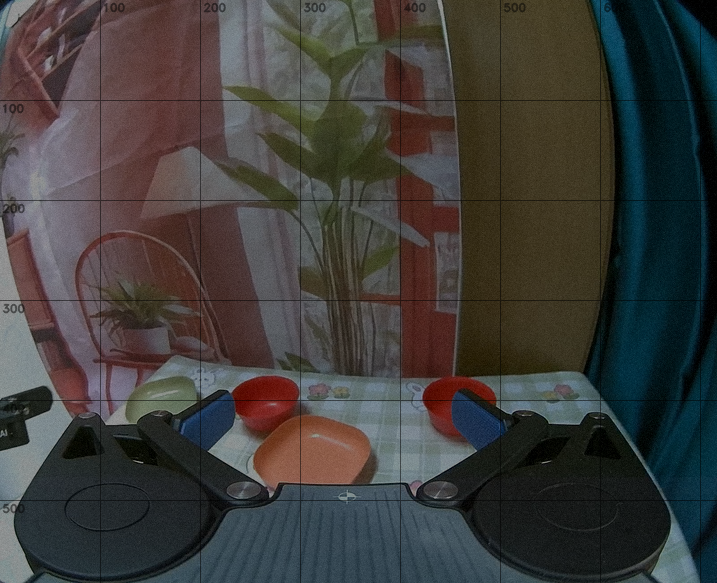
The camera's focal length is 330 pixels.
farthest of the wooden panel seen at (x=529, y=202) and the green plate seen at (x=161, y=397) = green plate
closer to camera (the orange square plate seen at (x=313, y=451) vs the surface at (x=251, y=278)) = orange square plate seen at (x=313, y=451)
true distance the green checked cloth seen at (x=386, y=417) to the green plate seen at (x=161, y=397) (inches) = 17.3
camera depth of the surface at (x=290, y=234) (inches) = 23.2
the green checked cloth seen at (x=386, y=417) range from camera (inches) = 21.2
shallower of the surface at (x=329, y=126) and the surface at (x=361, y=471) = surface at (x=361, y=471)
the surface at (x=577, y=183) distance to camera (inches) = 18.3
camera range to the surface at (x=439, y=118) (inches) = 18.1
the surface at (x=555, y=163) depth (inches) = 18.2
